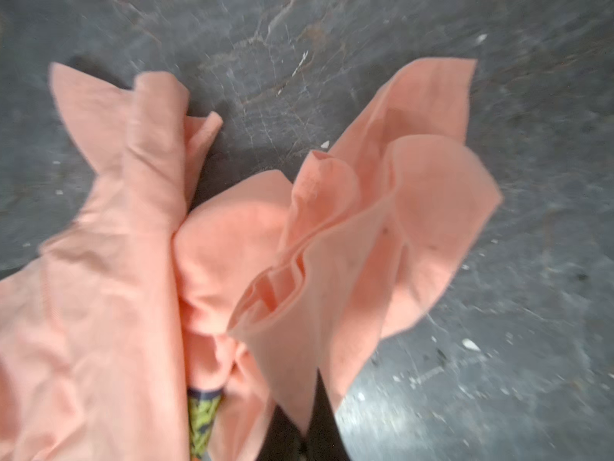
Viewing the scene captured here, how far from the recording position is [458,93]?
16.0 centimetres

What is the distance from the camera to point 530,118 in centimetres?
15.6

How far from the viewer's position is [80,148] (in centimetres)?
20.2

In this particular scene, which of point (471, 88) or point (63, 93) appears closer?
point (471, 88)

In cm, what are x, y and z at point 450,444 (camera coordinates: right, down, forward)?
(9.2, 12.8, 16.5)

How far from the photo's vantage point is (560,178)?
153 mm

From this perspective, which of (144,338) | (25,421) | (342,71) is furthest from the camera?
(25,421)

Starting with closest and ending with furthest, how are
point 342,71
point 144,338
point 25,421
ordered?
point 144,338, point 342,71, point 25,421

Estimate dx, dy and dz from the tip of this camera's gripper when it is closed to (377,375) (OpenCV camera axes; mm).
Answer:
(49, 41, 79)

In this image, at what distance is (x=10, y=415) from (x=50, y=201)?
164mm

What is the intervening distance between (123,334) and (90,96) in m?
0.180

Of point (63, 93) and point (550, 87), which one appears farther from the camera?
point (63, 93)

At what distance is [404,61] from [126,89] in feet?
0.698

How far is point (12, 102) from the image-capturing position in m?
0.230

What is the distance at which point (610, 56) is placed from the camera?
148mm

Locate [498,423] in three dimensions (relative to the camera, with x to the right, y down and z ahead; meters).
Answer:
(0.119, 0.112, 0.160)

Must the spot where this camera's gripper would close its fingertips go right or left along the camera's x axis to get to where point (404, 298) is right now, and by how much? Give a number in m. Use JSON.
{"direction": "right", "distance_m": 0.057}

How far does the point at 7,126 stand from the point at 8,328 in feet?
0.554

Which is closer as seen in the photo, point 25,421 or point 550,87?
point 550,87

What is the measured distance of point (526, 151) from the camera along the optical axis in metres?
0.156

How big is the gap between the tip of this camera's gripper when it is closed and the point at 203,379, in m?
0.087

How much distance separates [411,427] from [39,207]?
0.341 meters

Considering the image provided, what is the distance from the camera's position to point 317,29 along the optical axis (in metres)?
0.178

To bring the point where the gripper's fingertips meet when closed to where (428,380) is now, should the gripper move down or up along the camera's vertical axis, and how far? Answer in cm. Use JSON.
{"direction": "down", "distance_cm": 4.0}

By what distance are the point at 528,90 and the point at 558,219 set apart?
7.4 centimetres

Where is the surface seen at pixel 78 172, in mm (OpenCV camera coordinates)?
(-194, -46, 217)

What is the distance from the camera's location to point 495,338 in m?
0.160
